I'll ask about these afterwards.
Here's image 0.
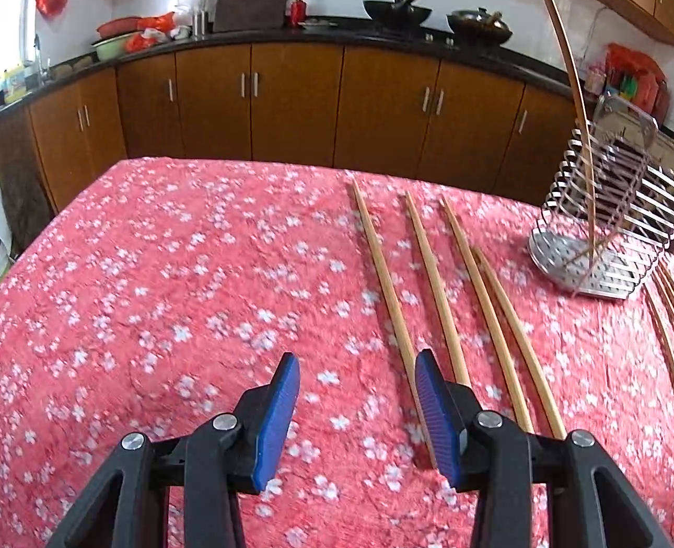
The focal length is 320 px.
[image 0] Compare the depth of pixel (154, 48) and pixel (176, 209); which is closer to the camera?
Pixel (176, 209).
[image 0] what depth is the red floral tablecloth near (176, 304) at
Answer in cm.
Approx. 19.0 centimetres.
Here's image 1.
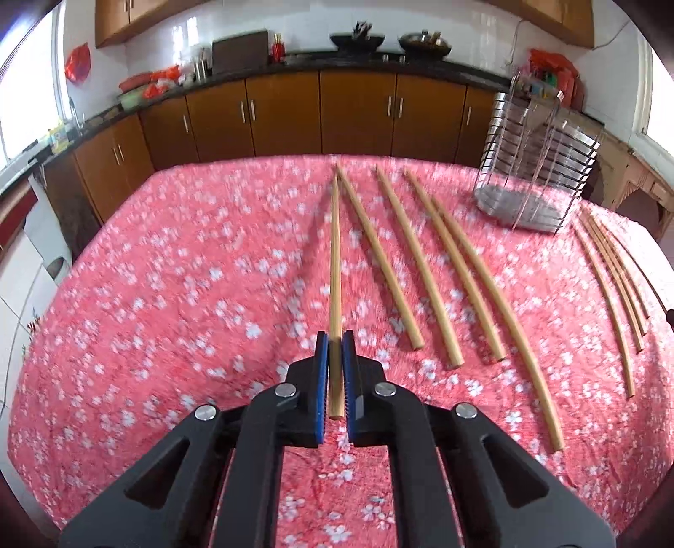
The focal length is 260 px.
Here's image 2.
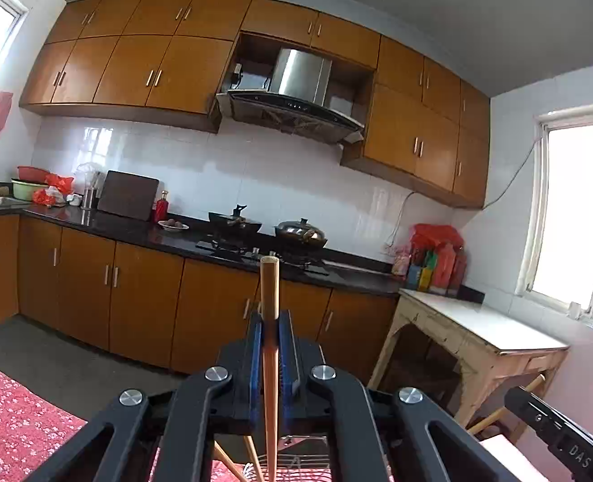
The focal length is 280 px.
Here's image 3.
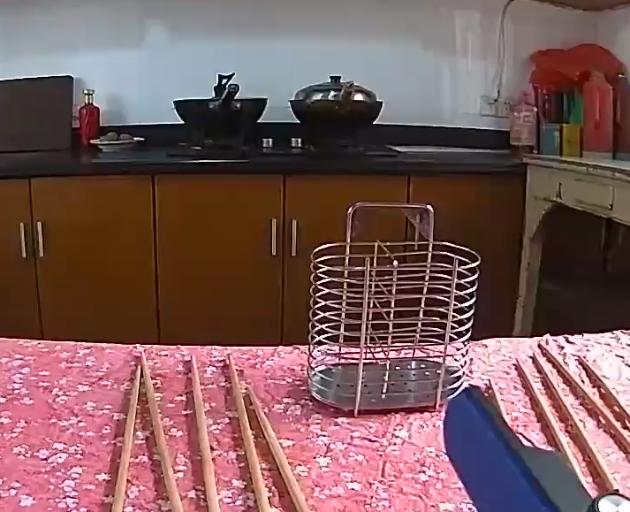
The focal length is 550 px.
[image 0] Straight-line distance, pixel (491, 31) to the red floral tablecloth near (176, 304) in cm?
Approx. 155.5 centimetres.
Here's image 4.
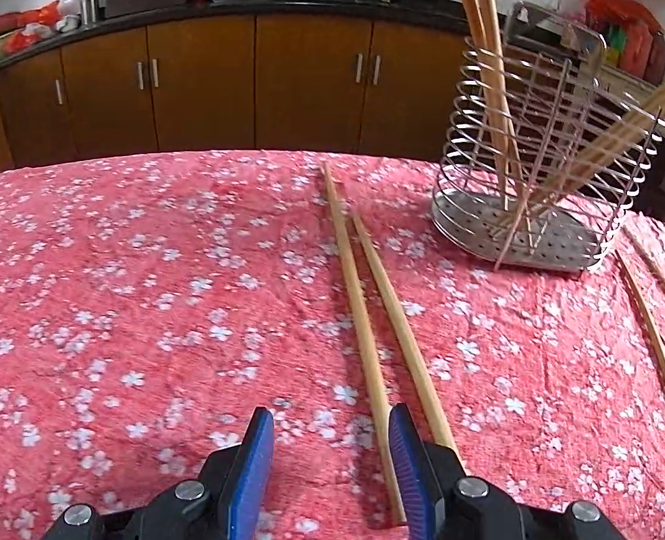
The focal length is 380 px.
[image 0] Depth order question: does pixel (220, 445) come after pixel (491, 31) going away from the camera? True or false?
False.
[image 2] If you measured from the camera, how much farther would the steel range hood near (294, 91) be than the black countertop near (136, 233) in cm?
Approx. 20.0 centimetres.
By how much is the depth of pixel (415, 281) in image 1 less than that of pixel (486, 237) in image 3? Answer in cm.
150.7 centimetres.
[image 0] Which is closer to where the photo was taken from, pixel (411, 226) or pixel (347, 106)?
Pixel (411, 226).
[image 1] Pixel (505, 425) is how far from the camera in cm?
Approx. 10.9 centimetres.
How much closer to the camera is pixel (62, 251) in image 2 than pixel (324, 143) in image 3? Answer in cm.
70.8 centimetres.
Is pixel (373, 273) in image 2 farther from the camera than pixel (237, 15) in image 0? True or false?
True.
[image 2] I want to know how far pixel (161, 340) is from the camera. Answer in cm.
Approx. 127.7 centimetres.
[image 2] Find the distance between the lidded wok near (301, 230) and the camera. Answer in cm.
Approx. 154.2 centimetres.
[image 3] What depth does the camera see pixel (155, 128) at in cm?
Approx. 197.3 centimetres.
